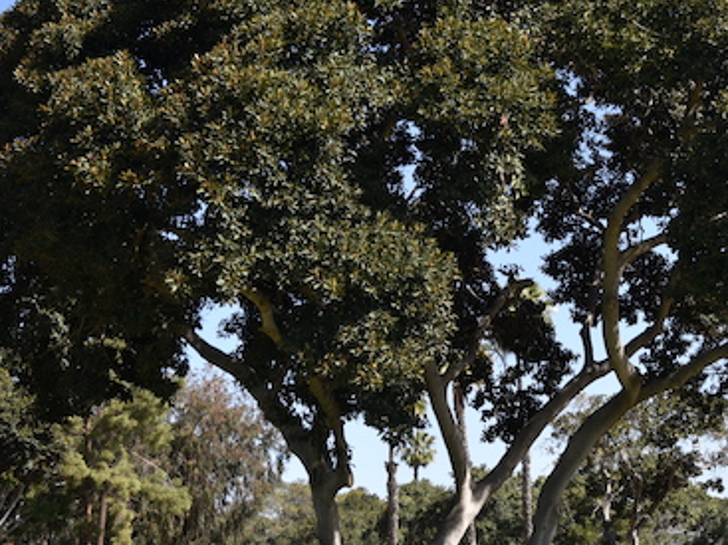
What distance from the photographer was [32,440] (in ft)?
99.0

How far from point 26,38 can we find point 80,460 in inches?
998

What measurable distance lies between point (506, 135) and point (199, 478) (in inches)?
1540

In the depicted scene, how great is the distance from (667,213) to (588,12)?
358 centimetres

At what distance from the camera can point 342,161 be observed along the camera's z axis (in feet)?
49.7

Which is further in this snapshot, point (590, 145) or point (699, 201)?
point (590, 145)

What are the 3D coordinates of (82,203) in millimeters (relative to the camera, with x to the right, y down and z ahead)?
(-3406, -851, 15436)

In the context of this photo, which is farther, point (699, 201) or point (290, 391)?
point (290, 391)

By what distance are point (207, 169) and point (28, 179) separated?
9.87 feet

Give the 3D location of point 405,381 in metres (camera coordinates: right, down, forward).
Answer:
(0.50, 1.29, 14.79)

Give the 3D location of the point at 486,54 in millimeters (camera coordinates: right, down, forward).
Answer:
(1549, -2753, 15504)

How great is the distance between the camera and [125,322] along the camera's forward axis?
16.8 metres

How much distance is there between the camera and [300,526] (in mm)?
72179

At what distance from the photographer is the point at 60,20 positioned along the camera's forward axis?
58.1 ft

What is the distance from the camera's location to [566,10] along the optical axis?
16395 millimetres

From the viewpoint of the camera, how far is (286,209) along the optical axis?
1432 cm

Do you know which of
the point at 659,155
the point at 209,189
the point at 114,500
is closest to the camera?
the point at 209,189

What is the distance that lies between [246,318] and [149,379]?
7.72ft

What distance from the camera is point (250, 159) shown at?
46.4 feet

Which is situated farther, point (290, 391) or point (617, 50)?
point (290, 391)

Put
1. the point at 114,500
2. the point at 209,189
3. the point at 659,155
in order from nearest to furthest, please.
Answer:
the point at 209,189, the point at 659,155, the point at 114,500

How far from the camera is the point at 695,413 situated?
3420 centimetres

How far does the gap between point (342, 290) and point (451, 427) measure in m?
5.59
